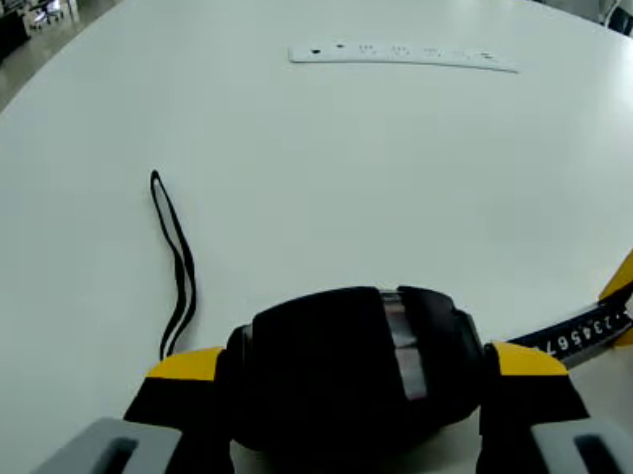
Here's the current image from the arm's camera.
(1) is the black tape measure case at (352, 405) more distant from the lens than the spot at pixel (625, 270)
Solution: no
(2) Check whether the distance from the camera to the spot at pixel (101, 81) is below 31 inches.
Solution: yes
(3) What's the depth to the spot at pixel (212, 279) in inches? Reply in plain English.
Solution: The estimated depth of the spot at pixel (212, 279) from the camera is 7.1 inches.
